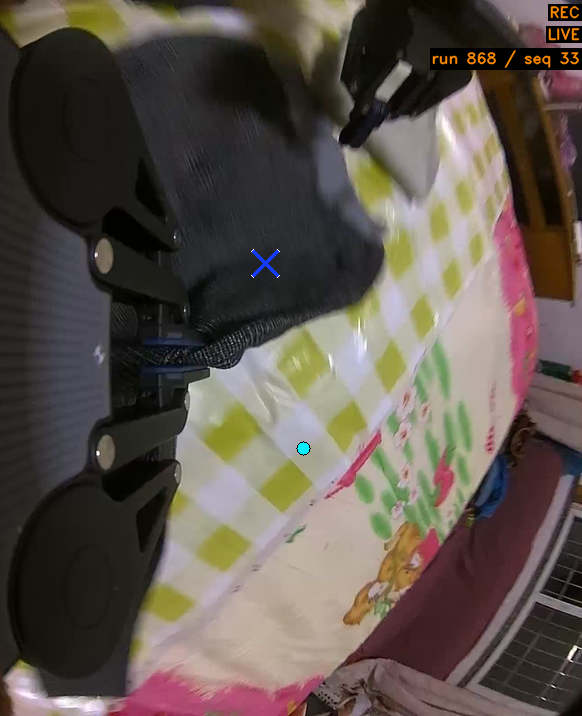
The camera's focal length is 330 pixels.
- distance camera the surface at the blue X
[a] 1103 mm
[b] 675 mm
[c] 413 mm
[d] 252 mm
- [d]
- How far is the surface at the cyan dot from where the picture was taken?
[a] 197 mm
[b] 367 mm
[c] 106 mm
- [b]
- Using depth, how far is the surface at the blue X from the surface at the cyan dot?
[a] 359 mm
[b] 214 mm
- [b]
